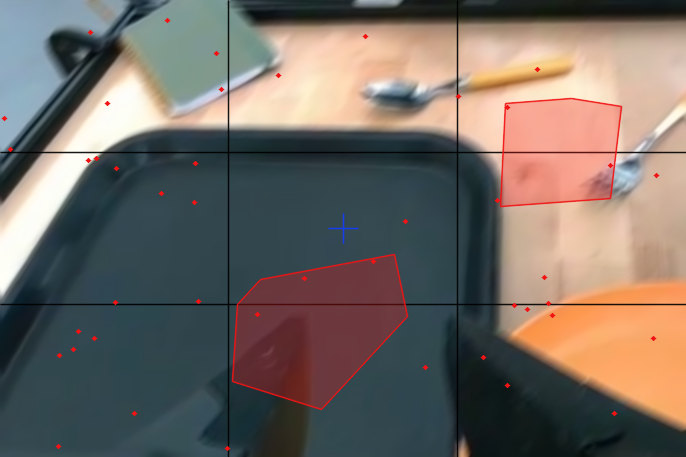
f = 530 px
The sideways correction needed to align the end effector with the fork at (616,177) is 19.8 cm right.
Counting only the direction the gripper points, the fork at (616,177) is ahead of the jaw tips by 28.6 cm.
